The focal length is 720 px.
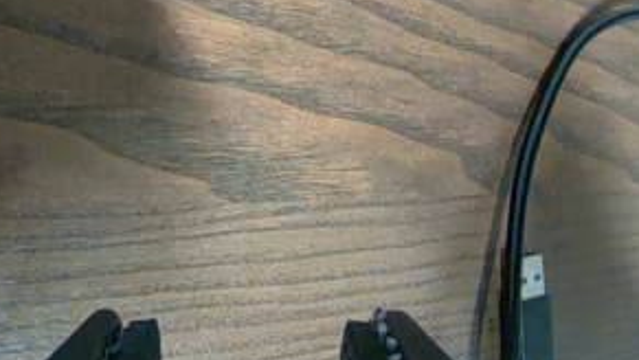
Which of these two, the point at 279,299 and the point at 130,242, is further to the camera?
the point at 279,299

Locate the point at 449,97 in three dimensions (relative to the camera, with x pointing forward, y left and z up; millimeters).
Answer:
(193, -34, 22)

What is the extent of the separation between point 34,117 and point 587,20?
188mm

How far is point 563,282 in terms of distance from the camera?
0.235m

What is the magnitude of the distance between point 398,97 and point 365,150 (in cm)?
1.7

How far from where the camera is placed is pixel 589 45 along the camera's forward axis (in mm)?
242

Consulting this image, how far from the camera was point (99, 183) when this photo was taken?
12.7 centimetres

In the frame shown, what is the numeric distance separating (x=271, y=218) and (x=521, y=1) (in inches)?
4.36

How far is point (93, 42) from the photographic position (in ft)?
0.408

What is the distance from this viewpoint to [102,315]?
9.1 centimetres

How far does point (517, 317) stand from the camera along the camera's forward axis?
8.44 inches

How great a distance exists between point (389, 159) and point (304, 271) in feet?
0.121

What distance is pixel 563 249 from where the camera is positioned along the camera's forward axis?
0.234 metres

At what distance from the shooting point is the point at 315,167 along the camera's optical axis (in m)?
0.162

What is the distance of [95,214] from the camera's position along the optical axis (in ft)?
0.418

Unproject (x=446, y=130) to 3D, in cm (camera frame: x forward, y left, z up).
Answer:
(19.3, -3.3, 1.4)

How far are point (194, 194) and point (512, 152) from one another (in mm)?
109

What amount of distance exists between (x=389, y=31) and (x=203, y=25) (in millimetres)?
55

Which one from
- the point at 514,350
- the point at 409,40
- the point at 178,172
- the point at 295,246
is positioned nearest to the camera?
the point at 178,172

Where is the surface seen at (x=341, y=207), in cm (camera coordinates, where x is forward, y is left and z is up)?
(16.9, -0.5, -0.6)

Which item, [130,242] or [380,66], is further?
[380,66]

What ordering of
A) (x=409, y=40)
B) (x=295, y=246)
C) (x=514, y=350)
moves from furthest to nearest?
1. (x=514, y=350)
2. (x=409, y=40)
3. (x=295, y=246)

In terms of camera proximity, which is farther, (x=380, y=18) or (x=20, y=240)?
(x=380, y=18)
